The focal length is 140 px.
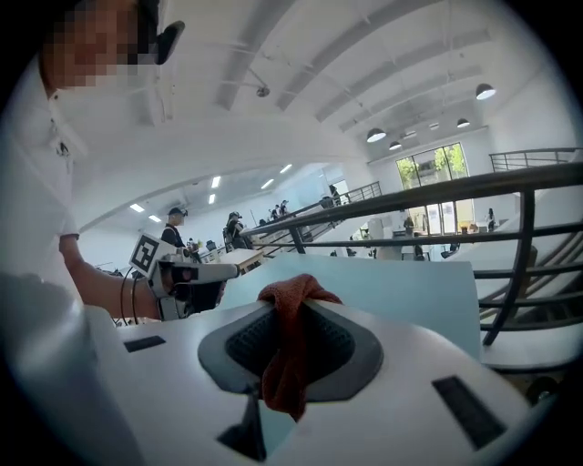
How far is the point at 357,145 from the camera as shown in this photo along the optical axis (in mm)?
5299

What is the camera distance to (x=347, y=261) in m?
0.69

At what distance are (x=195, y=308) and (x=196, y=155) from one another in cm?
276.5

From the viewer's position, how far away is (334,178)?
552.0cm

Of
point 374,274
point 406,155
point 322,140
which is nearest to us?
point 374,274

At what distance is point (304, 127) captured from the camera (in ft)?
11.39

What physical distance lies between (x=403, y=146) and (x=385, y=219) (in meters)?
3.72

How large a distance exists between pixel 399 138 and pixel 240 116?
246.26 inches

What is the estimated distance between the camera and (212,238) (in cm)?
574.1

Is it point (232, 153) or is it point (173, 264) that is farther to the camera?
point (232, 153)

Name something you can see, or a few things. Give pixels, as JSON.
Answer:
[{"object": "rust-red cloth", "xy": [287, 359]}]

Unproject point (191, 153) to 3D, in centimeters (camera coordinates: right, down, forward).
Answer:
(-177.8, -139.1, 189.3)

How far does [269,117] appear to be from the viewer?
9.159 feet

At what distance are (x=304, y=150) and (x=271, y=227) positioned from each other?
120.57 inches

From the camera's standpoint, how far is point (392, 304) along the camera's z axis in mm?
331

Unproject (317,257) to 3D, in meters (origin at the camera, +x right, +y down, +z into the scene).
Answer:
(0.159, 0.161, 0.880)

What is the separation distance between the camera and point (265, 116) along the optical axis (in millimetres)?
2732
